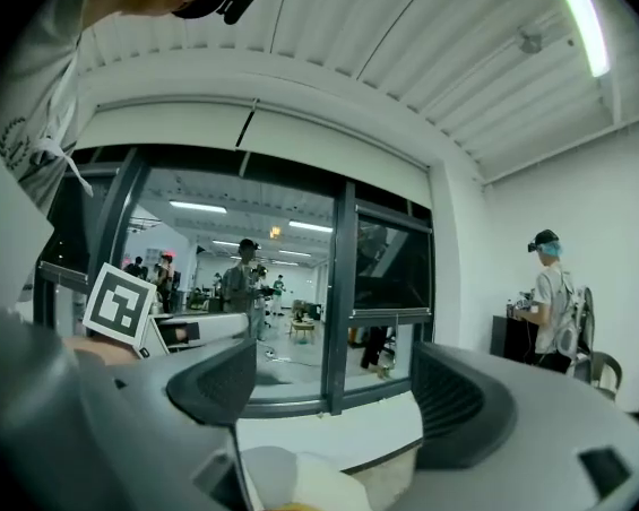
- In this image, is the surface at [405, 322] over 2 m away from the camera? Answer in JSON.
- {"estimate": false}
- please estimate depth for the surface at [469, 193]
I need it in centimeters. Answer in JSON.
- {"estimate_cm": 149.9}
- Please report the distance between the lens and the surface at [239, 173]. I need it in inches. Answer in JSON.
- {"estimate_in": 49.7}
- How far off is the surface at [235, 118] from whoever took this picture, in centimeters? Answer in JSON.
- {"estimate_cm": 102.1}
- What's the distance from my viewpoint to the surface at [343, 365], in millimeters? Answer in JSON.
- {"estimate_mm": 971}
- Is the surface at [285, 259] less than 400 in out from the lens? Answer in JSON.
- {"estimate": true}
